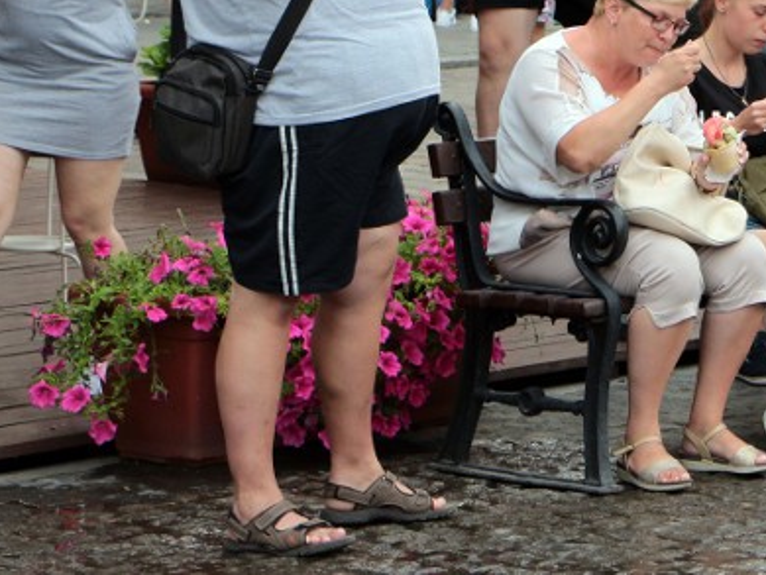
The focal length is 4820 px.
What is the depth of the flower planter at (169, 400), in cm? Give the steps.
Endpoints: (173, 320), (173, 463)
Physical span: about 32.7 cm
Span in the image = 463 - 320 = 143 px
Distance = focal length * physical span / span in the image = 4820 * 32.7 / 143 = 1102.2 cm
